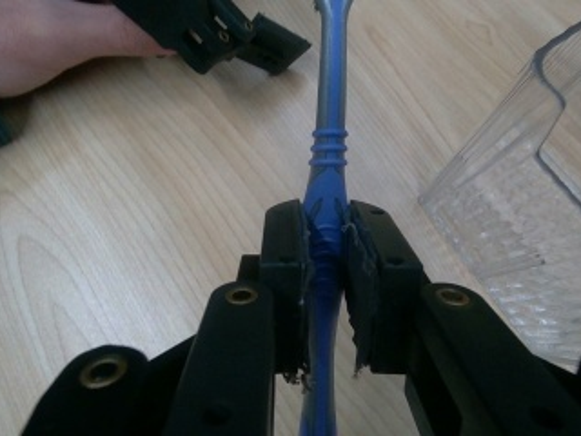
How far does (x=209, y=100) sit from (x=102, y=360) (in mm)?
182

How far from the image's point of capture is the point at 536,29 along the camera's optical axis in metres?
0.244

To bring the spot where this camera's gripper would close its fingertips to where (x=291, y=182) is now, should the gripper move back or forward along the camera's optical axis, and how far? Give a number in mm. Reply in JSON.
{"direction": "forward", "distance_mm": 94}

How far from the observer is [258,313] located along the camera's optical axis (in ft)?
0.224

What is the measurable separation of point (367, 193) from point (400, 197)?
17 millimetres

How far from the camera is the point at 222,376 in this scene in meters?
0.055

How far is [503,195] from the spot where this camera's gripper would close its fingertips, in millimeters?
79

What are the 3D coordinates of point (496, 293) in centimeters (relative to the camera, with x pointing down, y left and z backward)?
(3.6, -9.9, -19.0)

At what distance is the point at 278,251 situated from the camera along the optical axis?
0.081 meters

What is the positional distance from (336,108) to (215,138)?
4.98 inches

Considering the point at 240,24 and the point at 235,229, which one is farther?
the point at 235,229

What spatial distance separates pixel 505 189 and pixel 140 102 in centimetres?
18.5

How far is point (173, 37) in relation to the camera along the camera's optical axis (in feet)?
0.544

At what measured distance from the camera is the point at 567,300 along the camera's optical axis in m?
0.148

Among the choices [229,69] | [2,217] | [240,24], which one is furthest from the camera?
[229,69]

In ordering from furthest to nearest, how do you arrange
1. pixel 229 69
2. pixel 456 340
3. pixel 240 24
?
pixel 229 69
pixel 240 24
pixel 456 340

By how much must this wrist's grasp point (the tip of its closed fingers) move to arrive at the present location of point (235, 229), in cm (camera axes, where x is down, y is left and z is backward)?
(-0.3, 3.5, -8.6)

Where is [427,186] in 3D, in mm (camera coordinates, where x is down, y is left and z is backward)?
(-17, -73, -210)

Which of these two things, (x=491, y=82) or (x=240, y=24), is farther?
(x=491, y=82)

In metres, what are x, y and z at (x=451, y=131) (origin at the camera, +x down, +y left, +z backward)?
(-0.048, -0.090, -0.221)

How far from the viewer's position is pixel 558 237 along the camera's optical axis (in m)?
0.132

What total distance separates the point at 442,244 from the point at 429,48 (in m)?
0.121

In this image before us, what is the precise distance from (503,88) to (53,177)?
0.837ft

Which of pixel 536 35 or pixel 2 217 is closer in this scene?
pixel 2 217

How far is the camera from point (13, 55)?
0.171 metres

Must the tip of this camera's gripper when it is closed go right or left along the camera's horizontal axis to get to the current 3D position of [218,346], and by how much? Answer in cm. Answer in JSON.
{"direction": "left", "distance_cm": 1.8}

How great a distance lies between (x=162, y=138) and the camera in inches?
8.31
